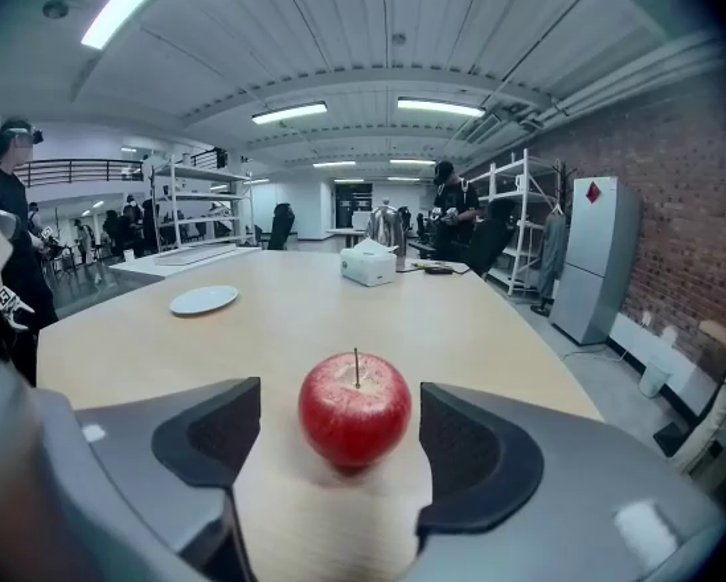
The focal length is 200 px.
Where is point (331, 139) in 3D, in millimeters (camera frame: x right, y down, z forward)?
(-615, -3250, 3609)

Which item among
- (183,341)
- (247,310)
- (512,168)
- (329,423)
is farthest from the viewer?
(512,168)

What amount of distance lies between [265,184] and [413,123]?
4.003 m

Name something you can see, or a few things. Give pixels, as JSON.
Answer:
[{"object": "thin stem", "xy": [357, 371]}]

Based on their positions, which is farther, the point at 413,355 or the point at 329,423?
the point at 413,355

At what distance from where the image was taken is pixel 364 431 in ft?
0.340

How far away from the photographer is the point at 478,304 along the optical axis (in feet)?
1.379

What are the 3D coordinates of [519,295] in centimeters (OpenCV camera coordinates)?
(228.0, 8.1, 257.4)

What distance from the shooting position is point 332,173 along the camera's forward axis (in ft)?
15.165

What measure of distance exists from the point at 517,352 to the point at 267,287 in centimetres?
52.5

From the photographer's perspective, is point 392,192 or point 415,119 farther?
point 392,192

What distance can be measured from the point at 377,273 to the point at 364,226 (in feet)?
7.438

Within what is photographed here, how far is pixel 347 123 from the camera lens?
126.37 inches

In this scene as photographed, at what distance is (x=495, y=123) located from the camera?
232.7cm

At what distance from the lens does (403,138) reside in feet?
12.137

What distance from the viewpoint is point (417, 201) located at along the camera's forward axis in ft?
15.669

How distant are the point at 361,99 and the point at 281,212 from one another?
91.11 inches

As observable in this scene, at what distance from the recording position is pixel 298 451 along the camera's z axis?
0.426ft
